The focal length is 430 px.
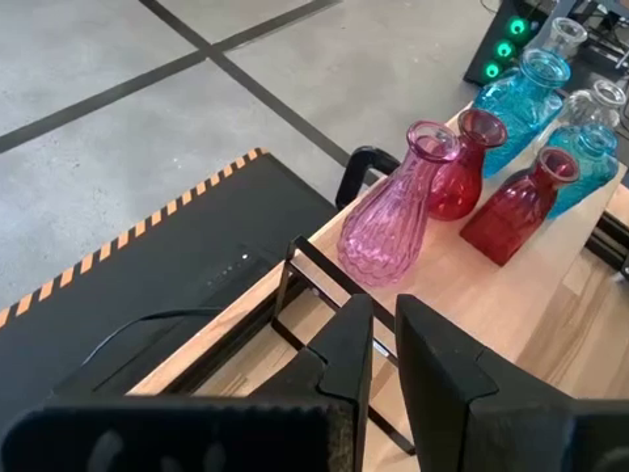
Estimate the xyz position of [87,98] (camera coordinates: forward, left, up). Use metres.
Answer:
(1.768, 0.902, 0.546)

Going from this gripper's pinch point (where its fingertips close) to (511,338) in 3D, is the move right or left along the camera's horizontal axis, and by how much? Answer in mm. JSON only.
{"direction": "right", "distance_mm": 151}

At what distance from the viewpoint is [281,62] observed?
82.48 inches

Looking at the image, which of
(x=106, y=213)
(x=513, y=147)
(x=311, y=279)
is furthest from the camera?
(x=106, y=213)

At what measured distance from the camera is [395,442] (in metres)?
0.43

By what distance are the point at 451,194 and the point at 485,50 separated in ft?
6.71

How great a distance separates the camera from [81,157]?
1.61 metres

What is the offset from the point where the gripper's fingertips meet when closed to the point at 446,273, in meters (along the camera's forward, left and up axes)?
(0.269, -0.101, -0.014)

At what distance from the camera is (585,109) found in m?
0.42

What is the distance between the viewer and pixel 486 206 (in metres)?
0.37

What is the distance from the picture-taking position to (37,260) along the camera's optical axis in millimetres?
1385

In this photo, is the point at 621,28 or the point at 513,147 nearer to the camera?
the point at 513,147

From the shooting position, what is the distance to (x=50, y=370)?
1192 mm

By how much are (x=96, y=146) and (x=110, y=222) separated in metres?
0.35

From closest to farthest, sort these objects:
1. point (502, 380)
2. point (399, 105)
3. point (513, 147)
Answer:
point (502, 380), point (513, 147), point (399, 105)

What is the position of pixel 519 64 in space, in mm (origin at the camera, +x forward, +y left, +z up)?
(364, -183, 153)

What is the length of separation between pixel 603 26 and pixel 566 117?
7.961 feet

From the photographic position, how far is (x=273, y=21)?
7.444 feet

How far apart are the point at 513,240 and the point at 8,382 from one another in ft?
4.32

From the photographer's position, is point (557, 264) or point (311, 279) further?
point (557, 264)

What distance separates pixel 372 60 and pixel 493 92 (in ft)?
6.60

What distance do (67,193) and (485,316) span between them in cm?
154.7

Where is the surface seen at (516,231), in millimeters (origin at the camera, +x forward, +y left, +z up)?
(357, -177, 4)

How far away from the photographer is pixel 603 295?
0.57 m

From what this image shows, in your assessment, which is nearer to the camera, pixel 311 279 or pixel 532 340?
pixel 311 279

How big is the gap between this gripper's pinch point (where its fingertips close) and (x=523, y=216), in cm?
28.8

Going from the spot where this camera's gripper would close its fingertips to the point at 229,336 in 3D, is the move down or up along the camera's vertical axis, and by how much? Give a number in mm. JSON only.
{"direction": "down", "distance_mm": 86}
